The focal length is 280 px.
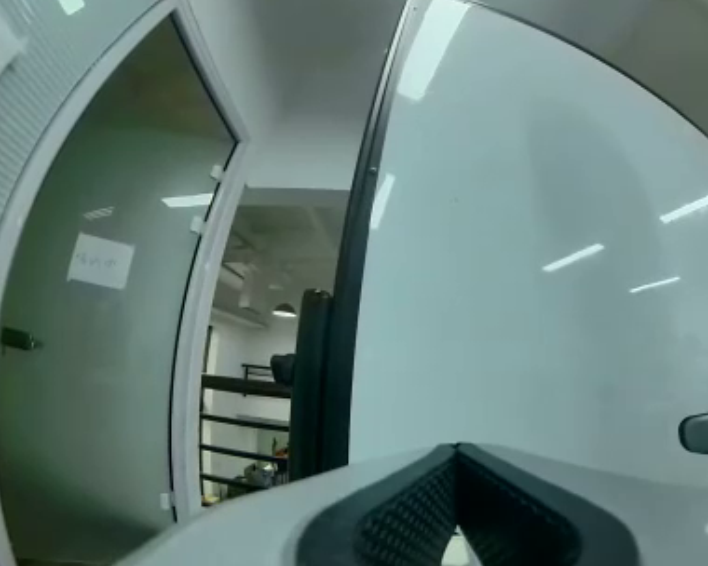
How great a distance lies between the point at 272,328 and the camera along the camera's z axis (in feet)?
12.119

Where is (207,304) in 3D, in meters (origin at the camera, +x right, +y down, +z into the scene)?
(-0.836, 0.108, 1.619)

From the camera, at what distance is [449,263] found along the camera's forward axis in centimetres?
22.1

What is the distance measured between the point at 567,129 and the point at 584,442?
375 millimetres

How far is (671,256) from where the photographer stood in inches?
8.63

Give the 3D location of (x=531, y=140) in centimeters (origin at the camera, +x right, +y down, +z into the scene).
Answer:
(19.1, -17.2, 26.3)

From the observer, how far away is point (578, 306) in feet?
0.675

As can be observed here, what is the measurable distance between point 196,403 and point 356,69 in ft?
7.762

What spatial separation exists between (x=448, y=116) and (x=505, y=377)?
270 mm

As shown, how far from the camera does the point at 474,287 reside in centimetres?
21.5

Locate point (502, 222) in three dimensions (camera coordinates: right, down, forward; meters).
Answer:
(0.132, -0.059, 0.232)

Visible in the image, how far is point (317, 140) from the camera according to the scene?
1.850 meters

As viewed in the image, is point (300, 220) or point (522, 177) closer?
point (522, 177)

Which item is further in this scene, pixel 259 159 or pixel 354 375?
pixel 259 159

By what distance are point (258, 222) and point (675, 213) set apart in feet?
12.117

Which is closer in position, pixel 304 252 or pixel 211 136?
pixel 211 136

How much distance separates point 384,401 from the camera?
0.631 feet

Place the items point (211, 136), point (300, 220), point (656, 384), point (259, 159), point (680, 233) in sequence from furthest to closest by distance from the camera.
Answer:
point (300, 220) → point (259, 159) → point (211, 136) → point (680, 233) → point (656, 384)

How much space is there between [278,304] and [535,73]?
3.570 metres

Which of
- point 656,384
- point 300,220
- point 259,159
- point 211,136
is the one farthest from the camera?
point 300,220

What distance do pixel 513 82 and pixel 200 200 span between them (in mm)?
1653

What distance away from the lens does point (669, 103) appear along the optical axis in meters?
0.334

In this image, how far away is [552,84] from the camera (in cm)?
30.0
